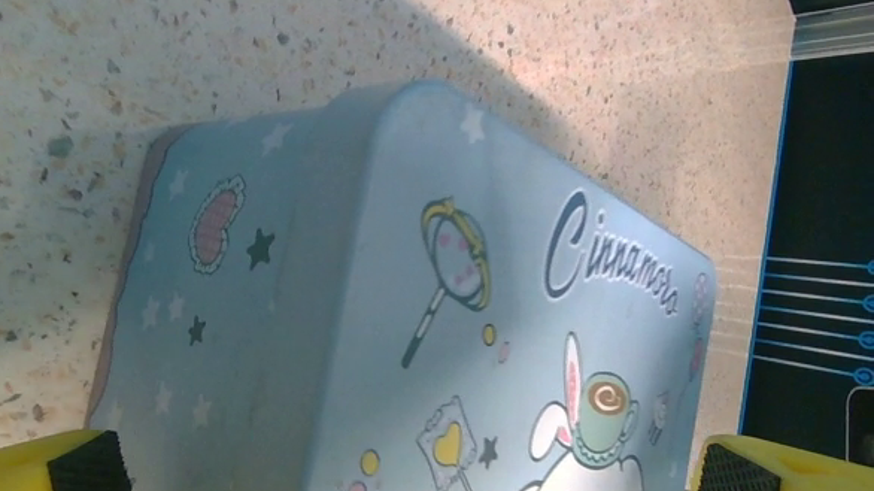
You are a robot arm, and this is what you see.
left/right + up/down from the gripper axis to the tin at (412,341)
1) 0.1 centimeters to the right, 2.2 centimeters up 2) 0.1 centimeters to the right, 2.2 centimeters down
1
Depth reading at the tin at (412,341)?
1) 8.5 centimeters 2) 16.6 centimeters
1
